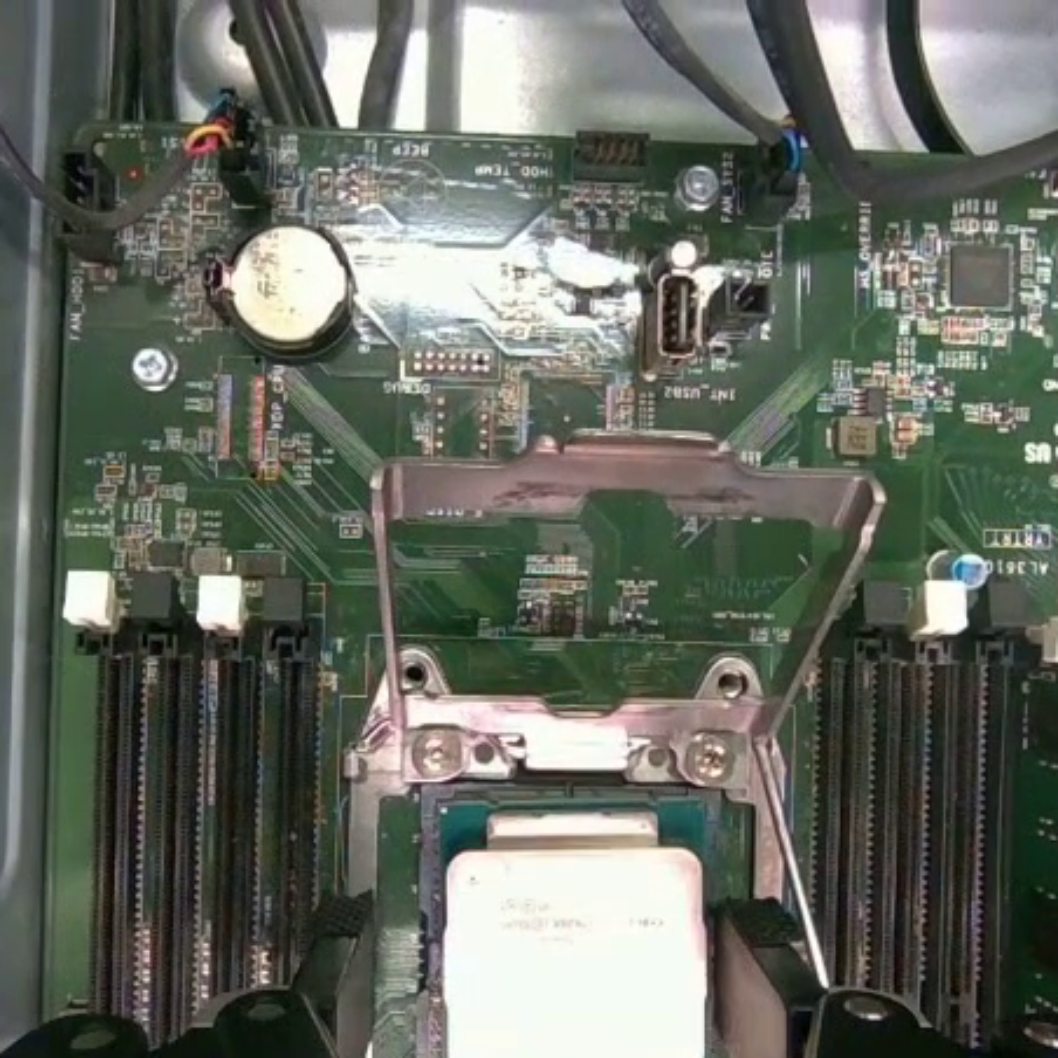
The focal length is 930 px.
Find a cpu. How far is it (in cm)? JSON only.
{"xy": [574, 979], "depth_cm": 14.6}
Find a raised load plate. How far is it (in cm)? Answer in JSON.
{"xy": [612, 476], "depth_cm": 16.5}
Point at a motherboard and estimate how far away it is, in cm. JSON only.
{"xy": [523, 282], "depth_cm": 16.5}
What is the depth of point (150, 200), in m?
0.149
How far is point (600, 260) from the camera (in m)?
0.166
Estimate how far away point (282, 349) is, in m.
0.160
